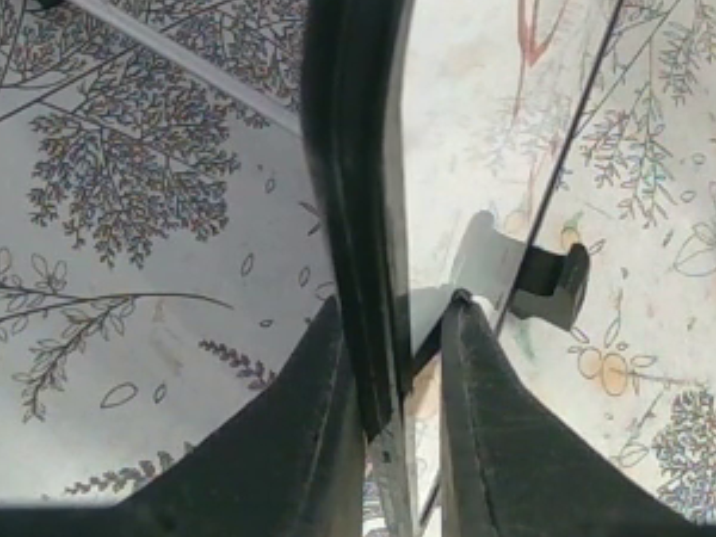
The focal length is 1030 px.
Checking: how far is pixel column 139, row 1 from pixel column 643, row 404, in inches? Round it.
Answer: It comes to 7 inches.
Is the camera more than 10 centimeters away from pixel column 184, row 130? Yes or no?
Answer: Yes.
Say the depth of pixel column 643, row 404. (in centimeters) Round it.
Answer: 31 centimeters from the camera.
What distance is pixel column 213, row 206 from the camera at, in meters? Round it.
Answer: Estimated at 0.25 meters.
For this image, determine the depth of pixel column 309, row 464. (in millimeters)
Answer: Close to 87 millimeters.
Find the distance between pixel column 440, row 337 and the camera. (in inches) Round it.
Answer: 5 inches from the camera.
